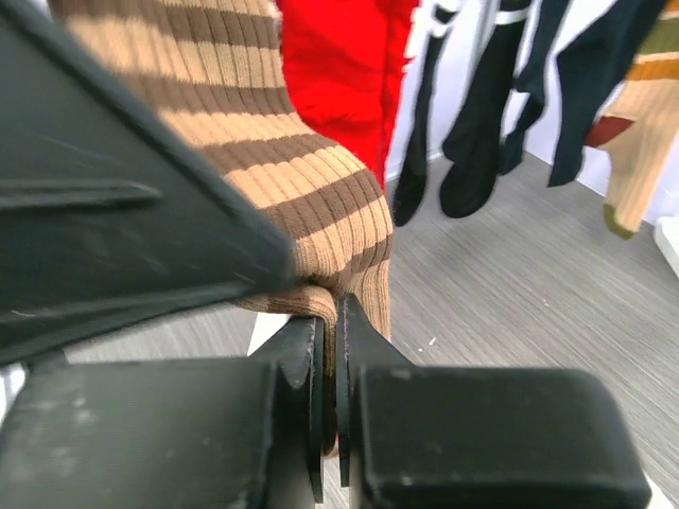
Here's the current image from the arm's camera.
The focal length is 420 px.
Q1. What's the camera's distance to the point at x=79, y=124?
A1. 6.2 cm

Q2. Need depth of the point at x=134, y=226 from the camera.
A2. 7.1 cm

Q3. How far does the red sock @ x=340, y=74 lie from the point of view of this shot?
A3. 30.8 cm

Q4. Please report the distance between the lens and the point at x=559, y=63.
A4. 36.6 cm

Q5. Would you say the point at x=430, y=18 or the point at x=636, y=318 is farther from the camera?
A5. the point at x=636, y=318

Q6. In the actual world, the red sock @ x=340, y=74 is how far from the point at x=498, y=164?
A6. 23.2 cm

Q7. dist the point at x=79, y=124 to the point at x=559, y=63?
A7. 41.3 cm

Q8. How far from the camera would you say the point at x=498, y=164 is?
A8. 45.8 cm

